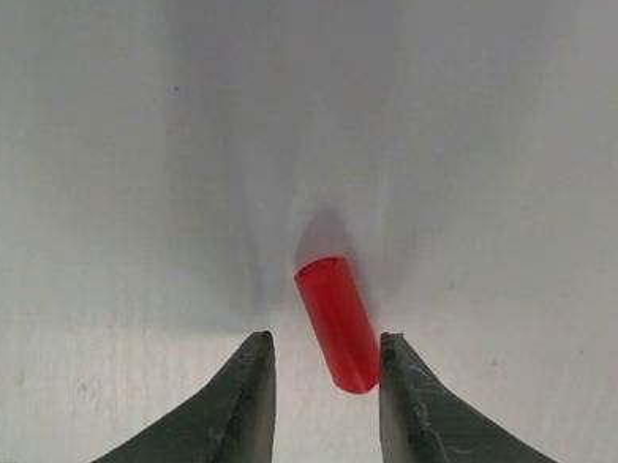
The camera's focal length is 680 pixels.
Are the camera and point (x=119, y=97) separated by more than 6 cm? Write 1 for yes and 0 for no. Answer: 1
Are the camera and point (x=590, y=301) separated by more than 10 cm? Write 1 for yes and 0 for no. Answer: 1
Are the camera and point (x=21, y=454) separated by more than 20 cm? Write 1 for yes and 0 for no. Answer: 0
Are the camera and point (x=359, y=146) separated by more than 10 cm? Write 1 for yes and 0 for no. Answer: 1
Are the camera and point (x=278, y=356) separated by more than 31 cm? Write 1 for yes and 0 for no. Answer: 0
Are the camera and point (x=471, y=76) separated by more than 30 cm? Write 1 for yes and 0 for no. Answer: 0
